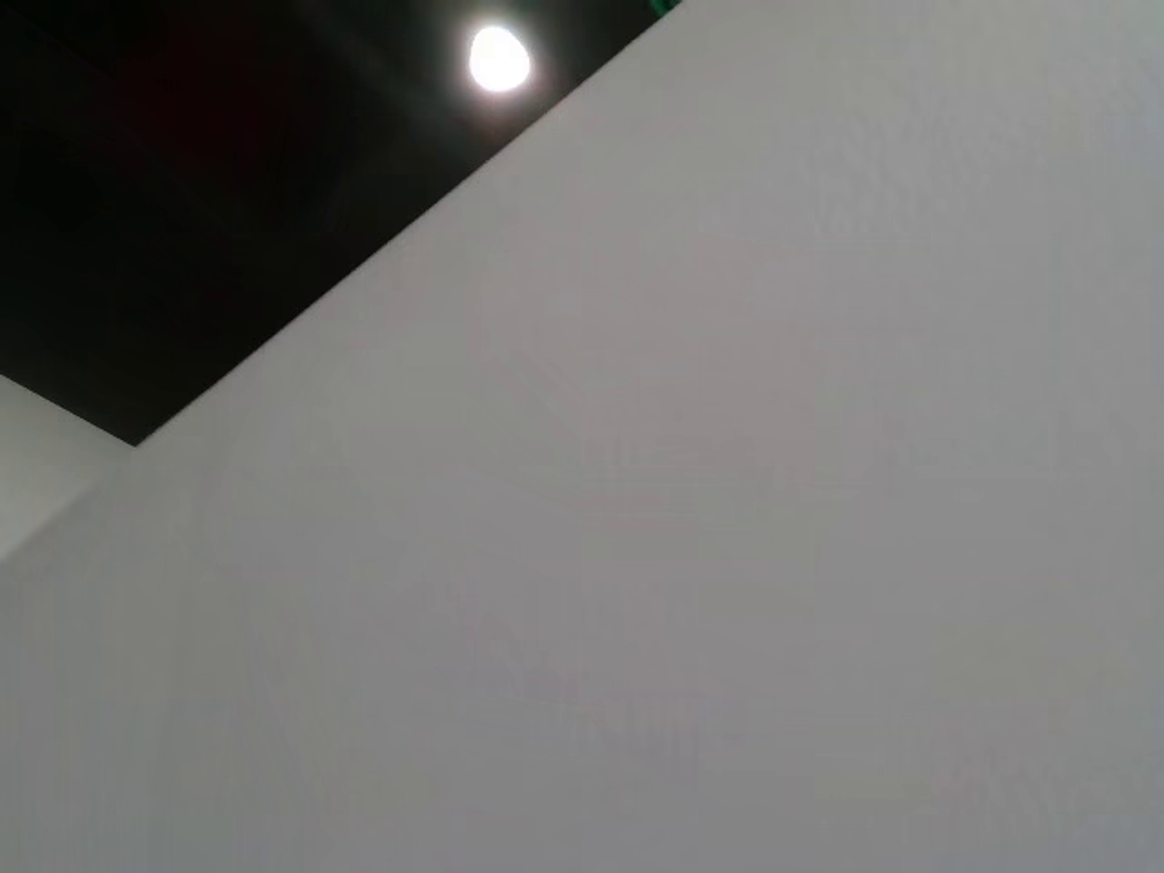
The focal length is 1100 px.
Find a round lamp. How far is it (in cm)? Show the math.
Location: (497, 60)
Endpoints: (468, 59), (530, 59)
Span in pixels = 530 − 468 = 62 px
True span ≈ 17.6 cm
Depth = focal length × true span ÷ span in pixels = 1100 × 17.6 ÷ 62 = 312.3 cm
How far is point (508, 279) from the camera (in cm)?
106.3
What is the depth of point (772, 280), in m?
0.815
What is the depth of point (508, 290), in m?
1.052
